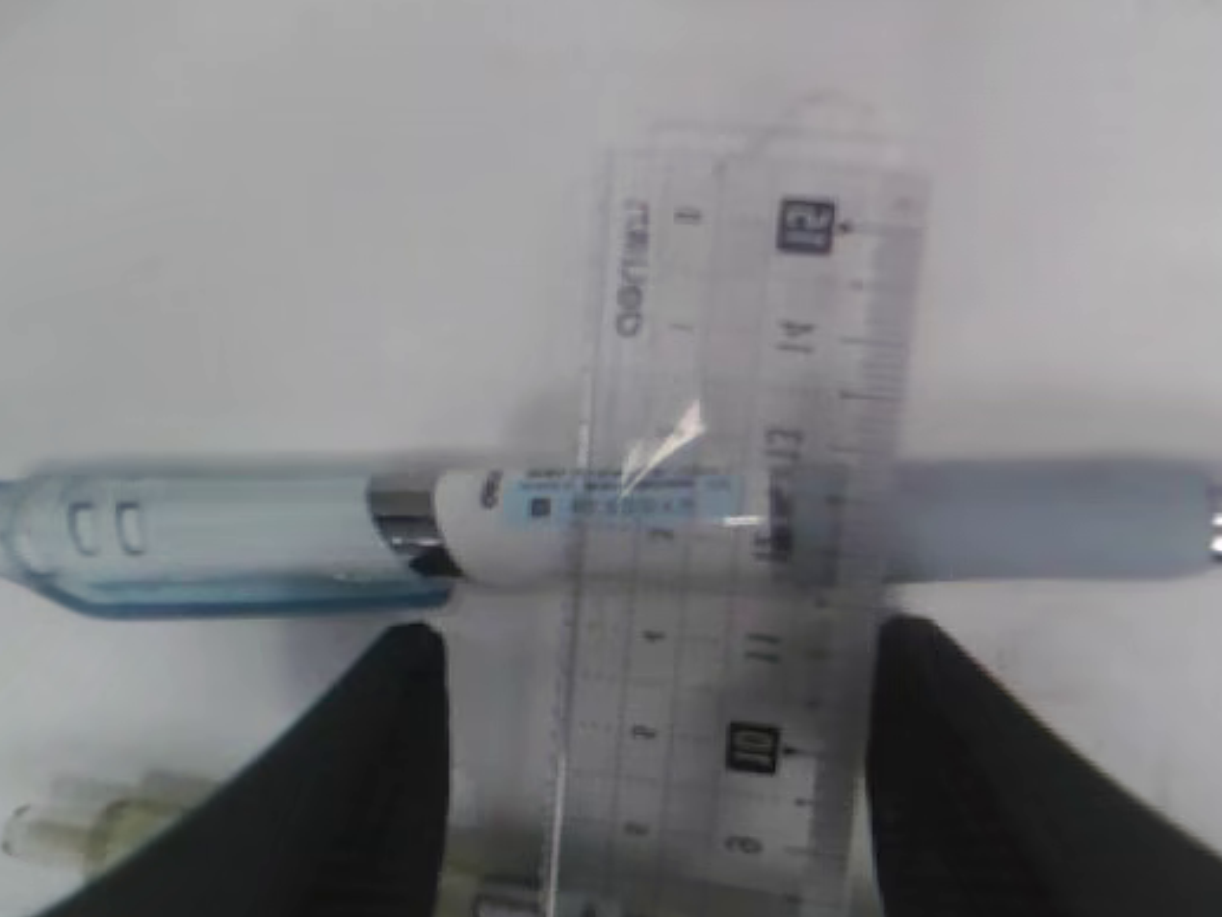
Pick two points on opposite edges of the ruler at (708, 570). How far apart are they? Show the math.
Real span ≈ 3.1 cm
Opposite edges: (577, 558), (883, 586)
Span in the image = √((883 - 577)² + (586 - 558)²) = 307 px
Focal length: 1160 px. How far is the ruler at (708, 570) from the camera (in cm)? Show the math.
Depth = focal length × real span / span in the image = 1160 × 3.1 / 307 = 11.7 cm
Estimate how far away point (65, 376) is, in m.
0.13
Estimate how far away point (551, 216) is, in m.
0.12
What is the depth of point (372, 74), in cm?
11.9
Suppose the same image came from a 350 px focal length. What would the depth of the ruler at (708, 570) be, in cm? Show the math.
Depth = focal length × real span / span in the image = 350 × 3.1 / 307 = 3.5 cm
